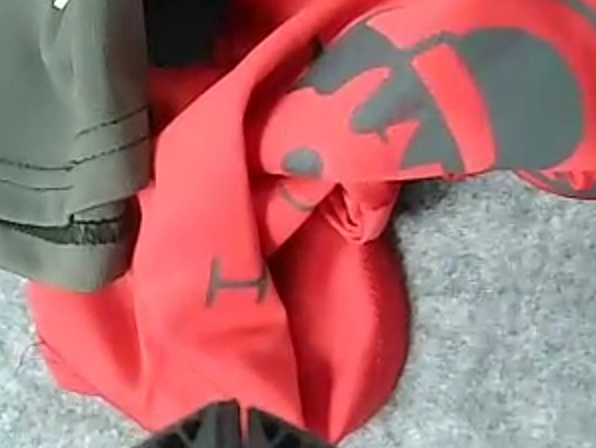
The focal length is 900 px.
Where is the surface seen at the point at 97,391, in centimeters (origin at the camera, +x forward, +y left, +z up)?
(26.6, 6.0, -5.0)

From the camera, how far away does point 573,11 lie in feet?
0.654

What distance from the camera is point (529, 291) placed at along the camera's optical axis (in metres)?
0.241

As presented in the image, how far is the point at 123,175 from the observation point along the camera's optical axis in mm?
220

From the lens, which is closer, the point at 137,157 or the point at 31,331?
the point at 137,157

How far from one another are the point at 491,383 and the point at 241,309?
0.071m

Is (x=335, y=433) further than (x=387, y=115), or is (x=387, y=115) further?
(x=335, y=433)

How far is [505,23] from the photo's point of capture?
195mm

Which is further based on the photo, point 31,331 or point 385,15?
point 31,331

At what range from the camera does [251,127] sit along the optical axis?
0.699ft

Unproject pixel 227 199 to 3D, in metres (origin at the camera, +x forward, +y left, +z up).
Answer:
(0.216, 0.017, 0.006)

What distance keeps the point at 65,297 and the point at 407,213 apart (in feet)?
0.338

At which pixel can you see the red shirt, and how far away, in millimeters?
(459,91), 196 millimeters

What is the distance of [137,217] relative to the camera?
0.238m

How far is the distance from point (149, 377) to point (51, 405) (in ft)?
0.182

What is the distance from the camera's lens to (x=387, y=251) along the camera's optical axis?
0.833ft

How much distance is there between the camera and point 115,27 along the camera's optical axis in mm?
220

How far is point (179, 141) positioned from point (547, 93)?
3.34 inches
